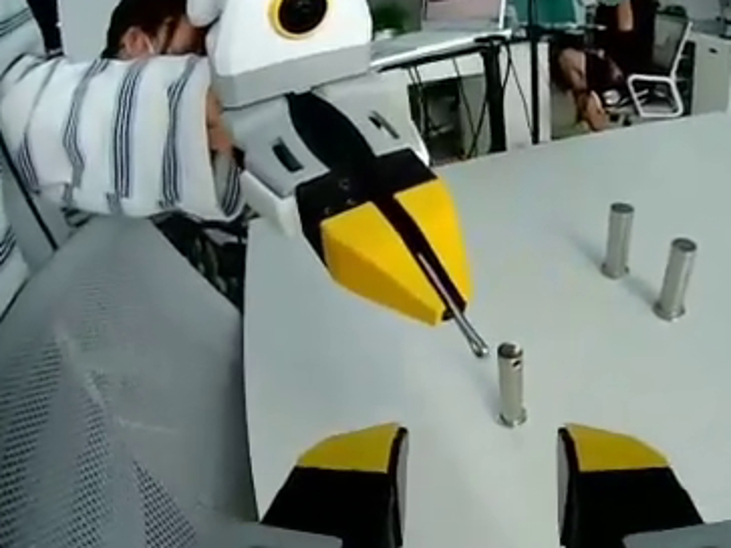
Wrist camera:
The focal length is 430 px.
Question: Check whether the distance from the camera to the spot at pixel column 502, row 446 is below 30 cm.
Answer: Yes.

Question: How far from the camera would you say the spot at pixel column 631, row 426 is (cm)?
Answer: 20.9 cm.

Question: Distance between the spot at pixel column 246, row 391 and the spot at pixel column 389, row 260 please
Answer in cm.
Answer: 22.8 cm.

Question: Give me the direct distance from the spot at pixel column 631, row 426 to the spot at pixel column 150, row 464. Answer in cm.
Answer: 29.5 cm.

Question: what is distance of the spot at pixel column 389, row 260 to the camera
Answer in cm.
Answer: 13.3 cm.

Question: What's farther from the viewpoint: the spot at pixel column 150, row 464 or the spot at pixel column 254, row 47?
Answer: The spot at pixel column 150, row 464.

Question: is the camera less than 73 cm away from the spot at pixel column 246, row 391
Answer: Yes.

Question: Give the 3D distance separating the spot at pixel column 502, row 446 and the spot at pixel column 254, row 47. Answer in cm.
Answer: 24.4 cm.

